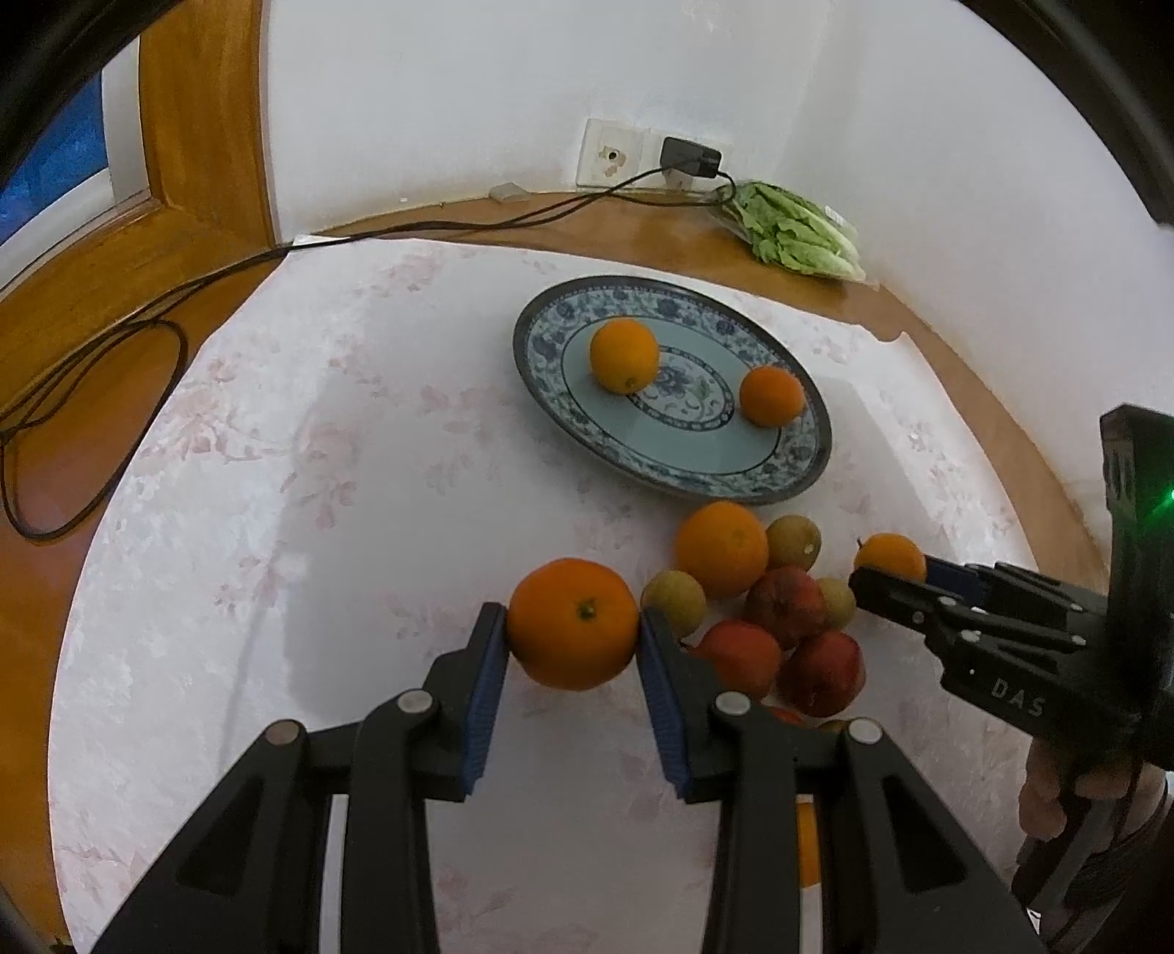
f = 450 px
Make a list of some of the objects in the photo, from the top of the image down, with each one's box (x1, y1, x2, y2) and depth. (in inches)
1. white wall socket: [576, 118, 729, 190]; 16.1 in
2. black power adapter: [660, 136, 722, 178]; 16.1 in
3. green leafy vegetable: [730, 181, 865, 281]; 15.6 in
4. blue patterned plate: [514, 276, 832, 504]; 8.2 in
5. green-brown round fruit: [766, 514, 822, 572]; 6.4 in
6. red fruit: [743, 567, 828, 652]; 5.4 in
7. green-brown round fruit: [641, 569, 707, 640]; 5.5 in
8. red fruit: [691, 620, 782, 700]; 4.9 in
9. red fruit: [777, 630, 866, 718]; 5.0 in

